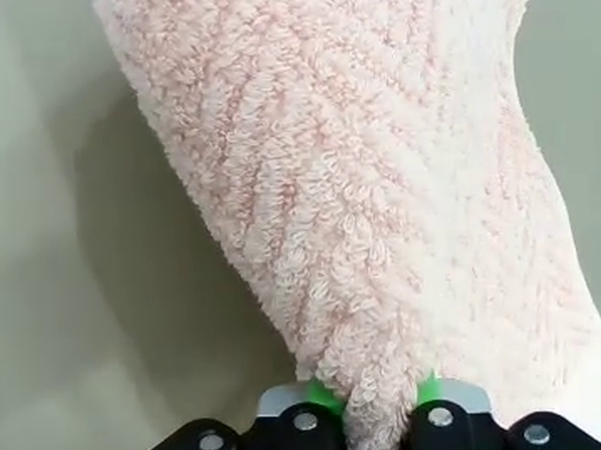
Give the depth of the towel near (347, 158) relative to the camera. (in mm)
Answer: Looks like 122 millimeters.
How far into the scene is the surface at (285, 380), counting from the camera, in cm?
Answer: Approximately 22.0 centimeters.
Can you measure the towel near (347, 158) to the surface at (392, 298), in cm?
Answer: The distance is about 3.0 centimeters.
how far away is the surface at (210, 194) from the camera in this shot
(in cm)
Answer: Around 12.6 centimeters.
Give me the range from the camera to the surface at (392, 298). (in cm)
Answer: 12.3 centimeters.
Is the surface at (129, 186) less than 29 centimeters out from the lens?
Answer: Yes.
